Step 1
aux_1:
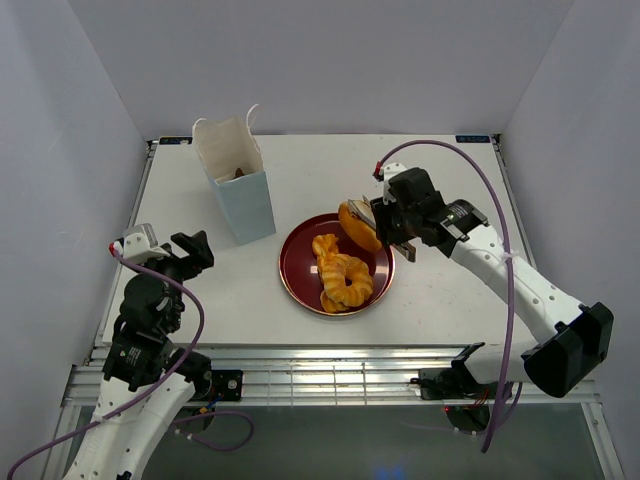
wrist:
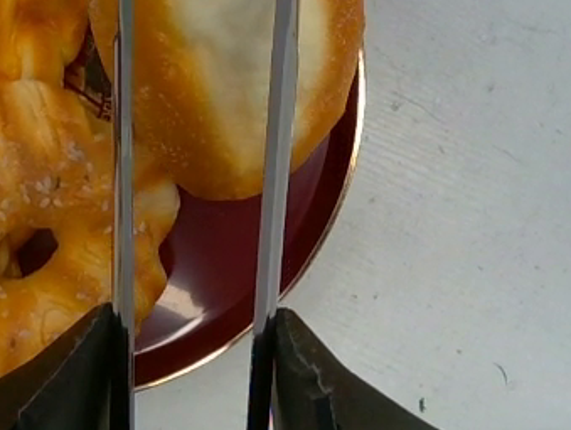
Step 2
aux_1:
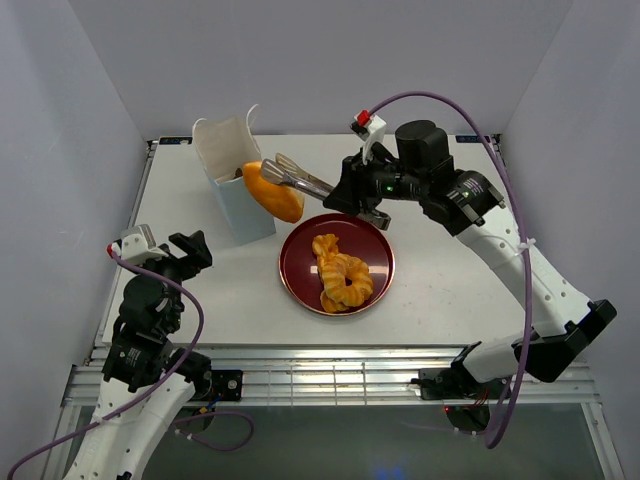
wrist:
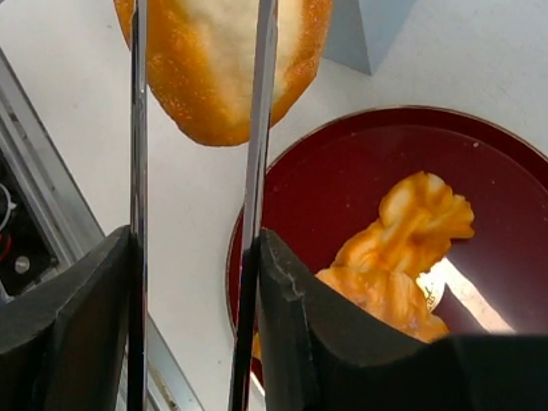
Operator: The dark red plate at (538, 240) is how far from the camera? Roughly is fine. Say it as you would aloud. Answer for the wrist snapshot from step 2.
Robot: Forty-five centimetres
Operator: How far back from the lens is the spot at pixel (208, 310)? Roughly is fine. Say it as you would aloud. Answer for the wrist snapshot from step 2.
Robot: Fifty-one centimetres
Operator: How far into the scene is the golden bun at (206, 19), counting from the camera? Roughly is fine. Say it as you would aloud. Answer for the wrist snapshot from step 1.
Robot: Eighteen centimetres
